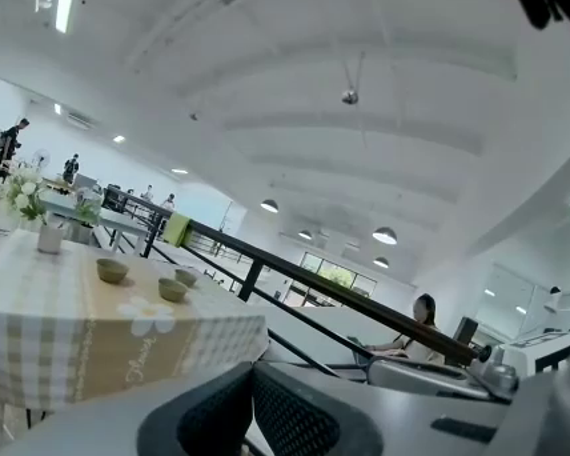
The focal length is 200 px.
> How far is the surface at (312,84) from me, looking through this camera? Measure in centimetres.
About 296.5 centimetres
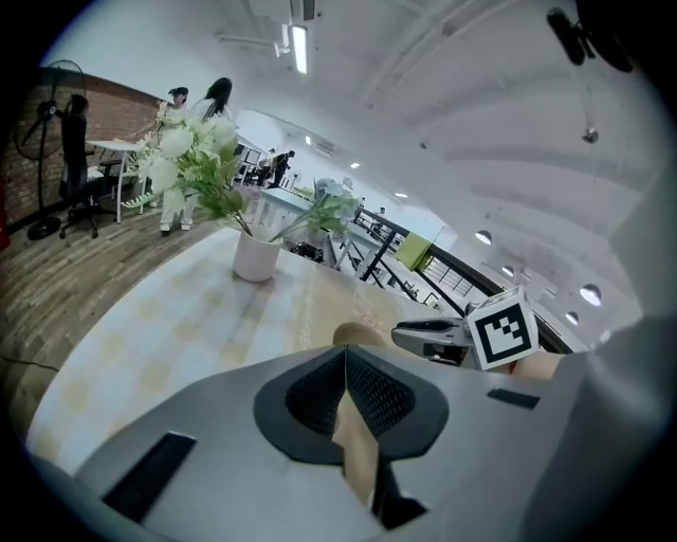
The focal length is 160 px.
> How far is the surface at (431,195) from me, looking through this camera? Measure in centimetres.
About 365.0 centimetres
